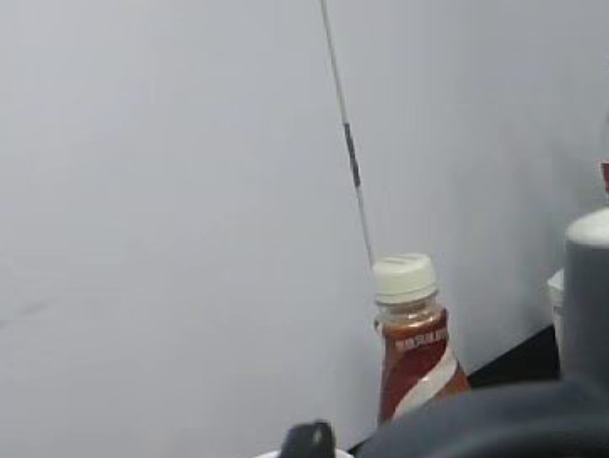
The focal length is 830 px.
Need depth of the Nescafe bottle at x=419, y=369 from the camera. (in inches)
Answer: Depth: 15.6 in.
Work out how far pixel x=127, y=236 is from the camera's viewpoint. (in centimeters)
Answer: Pixel x=127, y=236 sits about 48.6 cm away.
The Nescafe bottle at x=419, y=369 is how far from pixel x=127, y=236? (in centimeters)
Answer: That's roughly 19.3 cm.
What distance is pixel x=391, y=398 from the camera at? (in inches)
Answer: Approximately 15.9 in.
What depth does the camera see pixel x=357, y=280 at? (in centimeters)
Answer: Roughly 59.4 cm from the viewpoint.
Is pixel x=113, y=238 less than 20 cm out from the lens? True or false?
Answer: False
